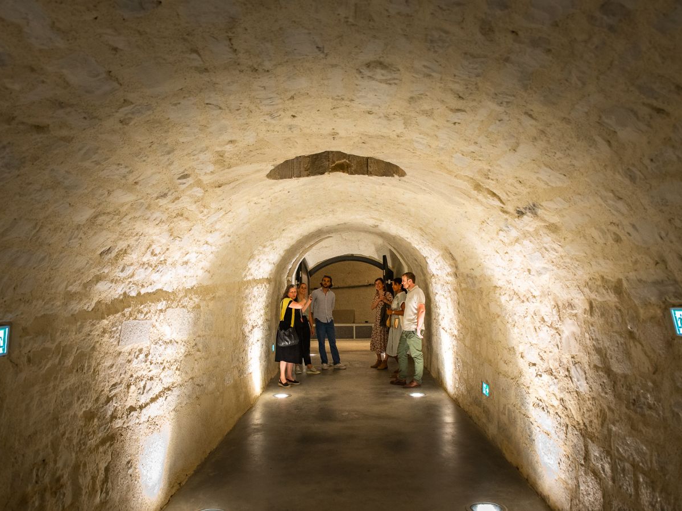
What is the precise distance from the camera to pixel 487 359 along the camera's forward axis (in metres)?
4.65

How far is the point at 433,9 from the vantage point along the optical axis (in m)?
1.40

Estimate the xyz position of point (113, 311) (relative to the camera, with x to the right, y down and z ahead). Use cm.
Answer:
(-134, 33, 278)

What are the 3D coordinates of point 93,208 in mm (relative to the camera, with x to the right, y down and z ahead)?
(-1167, -221, 2234)

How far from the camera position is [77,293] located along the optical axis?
2.42 m

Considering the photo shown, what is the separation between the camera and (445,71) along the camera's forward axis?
176cm

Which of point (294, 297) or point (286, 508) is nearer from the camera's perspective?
point (286, 508)

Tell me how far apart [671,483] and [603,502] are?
2.17 feet

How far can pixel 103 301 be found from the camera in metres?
2.66

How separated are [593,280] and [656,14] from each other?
167cm

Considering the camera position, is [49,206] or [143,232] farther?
[143,232]

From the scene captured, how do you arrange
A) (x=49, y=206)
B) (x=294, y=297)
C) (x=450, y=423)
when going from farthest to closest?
(x=294, y=297) > (x=450, y=423) > (x=49, y=206)

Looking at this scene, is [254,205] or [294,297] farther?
[294,297]

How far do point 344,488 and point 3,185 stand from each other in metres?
3.03

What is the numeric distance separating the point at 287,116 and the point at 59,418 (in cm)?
185

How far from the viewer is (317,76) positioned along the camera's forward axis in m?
1.93

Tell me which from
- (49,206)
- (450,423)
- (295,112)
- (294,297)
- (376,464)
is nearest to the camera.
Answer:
(49,206)

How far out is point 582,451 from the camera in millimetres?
2781

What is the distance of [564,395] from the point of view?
2997 millimetres

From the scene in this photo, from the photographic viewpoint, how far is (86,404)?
2.51 meters

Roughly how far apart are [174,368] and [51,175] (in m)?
2.14

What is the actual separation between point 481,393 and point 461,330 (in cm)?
100

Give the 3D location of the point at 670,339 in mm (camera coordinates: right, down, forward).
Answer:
(1424, 362, 1988)
